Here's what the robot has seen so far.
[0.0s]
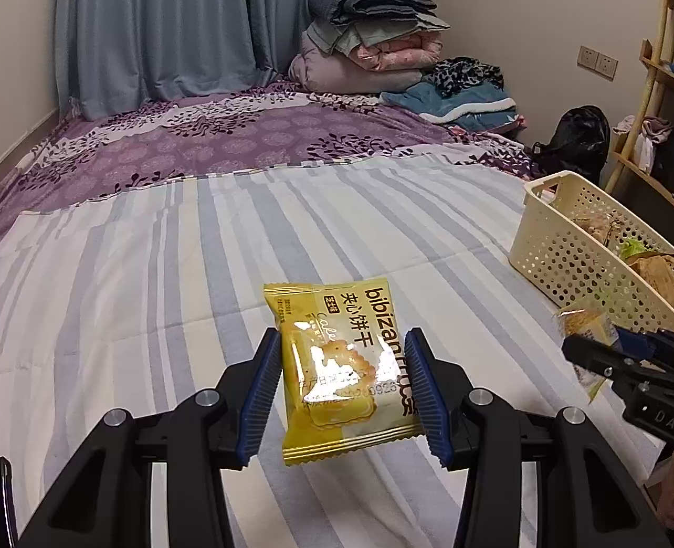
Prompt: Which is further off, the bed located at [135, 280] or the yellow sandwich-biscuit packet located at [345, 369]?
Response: the bed

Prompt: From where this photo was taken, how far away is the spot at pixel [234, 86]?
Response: approximately 48.6 inches

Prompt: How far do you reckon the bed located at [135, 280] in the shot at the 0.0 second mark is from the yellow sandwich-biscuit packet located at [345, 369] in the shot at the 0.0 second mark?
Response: approximately 12.3 inches

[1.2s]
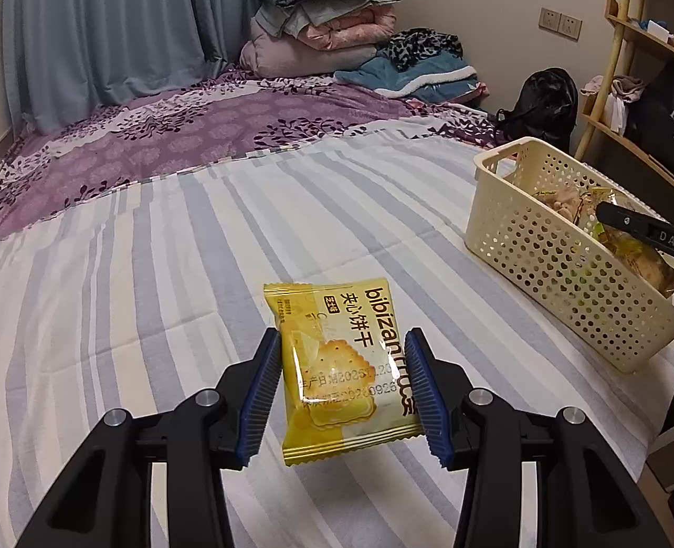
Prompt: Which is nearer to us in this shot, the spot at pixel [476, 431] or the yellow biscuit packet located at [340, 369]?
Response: the spot at pixel [476, 431]

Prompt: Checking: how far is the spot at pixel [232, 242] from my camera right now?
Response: approximately 13.8 inches

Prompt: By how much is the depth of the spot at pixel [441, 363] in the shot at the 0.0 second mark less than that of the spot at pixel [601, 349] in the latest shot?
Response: 5.6 inches

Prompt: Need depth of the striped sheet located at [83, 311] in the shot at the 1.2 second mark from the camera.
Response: approximately 10.5 inches

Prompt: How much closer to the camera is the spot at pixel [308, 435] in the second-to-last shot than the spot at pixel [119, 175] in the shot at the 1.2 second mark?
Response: 20.0 inches

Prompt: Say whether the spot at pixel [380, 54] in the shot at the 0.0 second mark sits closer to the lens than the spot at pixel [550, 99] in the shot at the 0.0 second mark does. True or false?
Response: false

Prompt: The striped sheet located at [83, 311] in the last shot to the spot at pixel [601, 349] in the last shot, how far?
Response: approximately 21.3 inches

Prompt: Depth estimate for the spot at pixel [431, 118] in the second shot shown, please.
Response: approximately 35.3 inches

